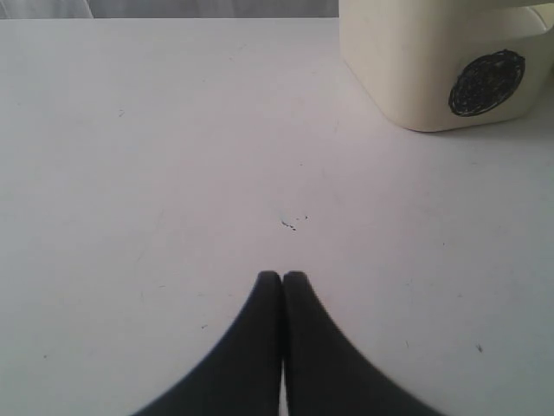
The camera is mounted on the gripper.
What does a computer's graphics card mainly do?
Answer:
It produces the images that are shown on the screen.
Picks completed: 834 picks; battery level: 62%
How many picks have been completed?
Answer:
834 picks have been completed.
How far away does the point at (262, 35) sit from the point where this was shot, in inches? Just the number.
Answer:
26.0
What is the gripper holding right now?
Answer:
Nothing
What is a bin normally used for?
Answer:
Holding or storing things
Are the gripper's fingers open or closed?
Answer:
Closed
